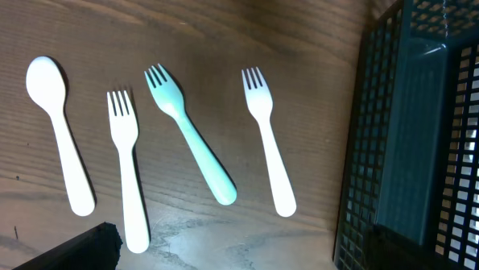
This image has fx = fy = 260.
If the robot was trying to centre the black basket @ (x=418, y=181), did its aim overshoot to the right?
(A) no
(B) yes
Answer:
(A)
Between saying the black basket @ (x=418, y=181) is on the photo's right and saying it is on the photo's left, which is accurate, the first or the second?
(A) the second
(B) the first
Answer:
(B)
